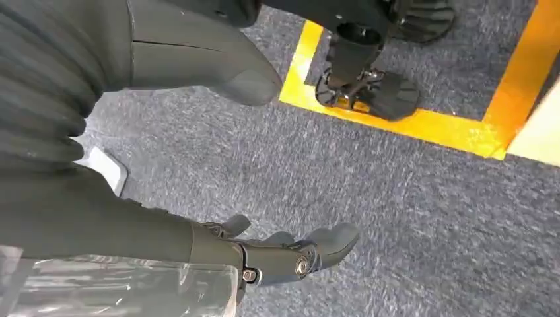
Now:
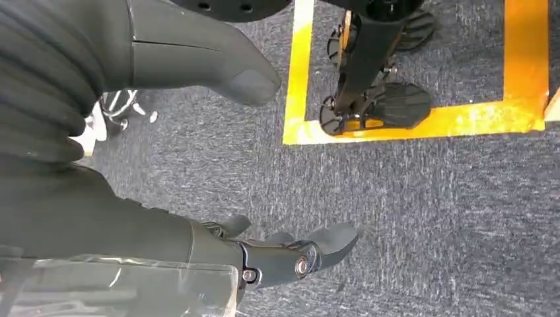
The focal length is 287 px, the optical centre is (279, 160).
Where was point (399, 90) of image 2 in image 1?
[394, 82]
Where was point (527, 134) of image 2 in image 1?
[487, 159]
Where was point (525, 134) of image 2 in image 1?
[485, 159]
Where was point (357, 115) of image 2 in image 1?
[346, 96]
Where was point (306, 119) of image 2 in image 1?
[306, 82]
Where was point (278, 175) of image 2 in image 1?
[267, 128]
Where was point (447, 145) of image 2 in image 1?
[417, 147]
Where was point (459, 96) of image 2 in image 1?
[446, 104]
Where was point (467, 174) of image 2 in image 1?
[423, 178]
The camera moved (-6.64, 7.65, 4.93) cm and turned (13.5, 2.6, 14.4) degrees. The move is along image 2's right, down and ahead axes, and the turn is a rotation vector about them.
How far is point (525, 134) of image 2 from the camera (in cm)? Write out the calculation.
In image 1: (485, 159)
Lens distortion: small
Corrected for the turn = (485, 159) rotated by (-13.5, -2.6, -14.4) degrees = (469, 177)
Parallax in x = 469 - 525 = -56 px
Pixels from centre = 469 - 279 = 190 px
Depth = (focal length * move right - pixels from centre * move ahead) / parallax = (287 * (-6.64) - 190 * 4.93) / (-56) = (-1905.68 - 936.7) / (-56) = -2842.38 / (-56) = 50.8 cm
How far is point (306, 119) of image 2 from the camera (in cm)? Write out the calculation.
In image 1: (306, 82)
Lens distortion: small
Corrected for the turn = (306, 82) rotated by (-13.5, -2.6, -14.4) degrees = (281, 148)
Parallax in y = 148 - 119 = 29 px
Pixels from centre = 148 - 160 = -12 px
Depth = (focal length * move down - pixels from centre * move ahead) / parallax = (287 * 7.65 - (-12) * 4.93) / 29 = (2195.55 - (-59.16)) / 29 = 2254.71 / 29 = 77.7 cm
